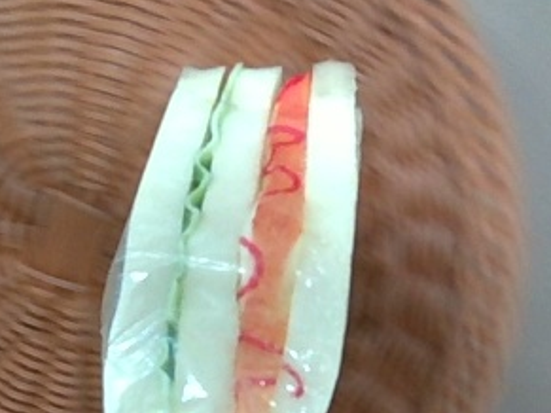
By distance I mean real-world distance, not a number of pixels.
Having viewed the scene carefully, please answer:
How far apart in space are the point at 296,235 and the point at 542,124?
0.531 feet

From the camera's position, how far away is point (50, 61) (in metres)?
0.268

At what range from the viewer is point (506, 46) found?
0.272 metres

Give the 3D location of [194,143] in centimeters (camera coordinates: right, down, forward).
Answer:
(-1.8, -1.4, 16.5)

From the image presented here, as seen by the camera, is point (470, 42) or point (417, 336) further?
point (417, 336)

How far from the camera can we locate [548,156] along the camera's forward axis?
0.277 m

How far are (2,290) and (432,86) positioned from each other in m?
0.176

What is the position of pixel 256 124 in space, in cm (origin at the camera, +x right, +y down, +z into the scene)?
(-0.4, -1.8, 16.4)

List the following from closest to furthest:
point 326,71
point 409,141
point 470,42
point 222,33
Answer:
point 326,71 < point 470,42 < point 409,141 < point 222,33

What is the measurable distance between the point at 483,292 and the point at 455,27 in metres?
0.078

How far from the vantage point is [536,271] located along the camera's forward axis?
0.927ft

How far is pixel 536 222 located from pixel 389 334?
0.074 meters

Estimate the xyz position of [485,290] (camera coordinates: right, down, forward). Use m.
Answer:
(0.064, 0.026, 0.223)

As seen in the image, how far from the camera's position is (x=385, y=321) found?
25.9 cm

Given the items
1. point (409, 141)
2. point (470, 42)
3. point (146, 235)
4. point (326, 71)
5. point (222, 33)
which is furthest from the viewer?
point (222, 33)

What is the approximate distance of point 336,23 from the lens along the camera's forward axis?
245 millimetres

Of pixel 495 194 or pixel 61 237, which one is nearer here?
pixel 495 194

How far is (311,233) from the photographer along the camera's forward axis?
0.149 meters

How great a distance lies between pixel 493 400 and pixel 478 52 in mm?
146

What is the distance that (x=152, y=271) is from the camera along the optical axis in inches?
5.73

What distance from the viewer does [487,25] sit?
27.1 centimetres

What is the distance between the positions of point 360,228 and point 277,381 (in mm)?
137

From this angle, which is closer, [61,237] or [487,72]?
[487,72]
